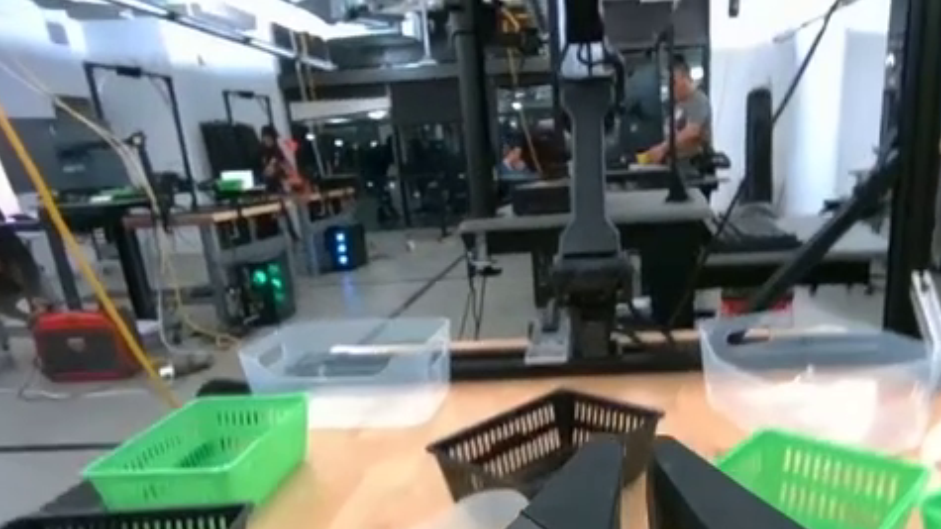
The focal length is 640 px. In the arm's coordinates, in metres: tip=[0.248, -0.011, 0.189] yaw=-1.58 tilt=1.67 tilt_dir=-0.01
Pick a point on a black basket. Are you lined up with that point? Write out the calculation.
Black basket: at (512, 450)
Where the gripper would land if lowered straight down: below the picture
Error right in the picture ≈ -0.067 m
Error up in the picture ≈ 0.392 m
Picture right, in the arm's axes = (cos(yaw), sin(yaw)) = (cos(-1.58), sin(-1.58)) = (-0.009, -1.000)
Picture up, in the arm's axes = (-sin(yaw), cos(yaw)) = (1.000, -0.009)
Move = error right × picture right + error up × picture up = -0.067 × (-0.009, -1.000) + 0.392 × (1.000, -0.009) = (0.393, 0.063) m
Goal = tip + move = (0.248, -0.011) + (0.393, 0.063) = (0.641, 0.052) m
Distance to move = √(0.393² + 0.063²) = 0.398 m
Lined up (within 0.02 m)? 0.398 ≥ 0.02, so no
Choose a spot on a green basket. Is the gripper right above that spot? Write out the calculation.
Green basket: at (846, 490)
Where the gripper would land if lowered straight down: below the picture
Error right in the picture ≈ 0.163 m
Error up in the picture ≈ 0.285 m
Picture right, in the arm's axes = (cos(yaw), sin(yaw)) = (cos(-1.58), sin(-1.58)) = (-0.009, -1.000)
Picture up, in the arm's axes = (-sin(yaw), cos(yaw)) = (1.000, -0.009)
Move = error right × picture right + error up × picture up = 0.163 × (-0.009, -1.000) + 0.285 × (1.000, -0.009) = (0.284, -0.166) m
Goal = tip + move = (0.248, -0.011) + (0.284, -0.166) = (0.532, -0.177) m
Distance to move = √(0.284² + (-0.166)²) = 0.329 m
Lined up (within 0.02 m)? 0.329 ≥ 0.02, so no
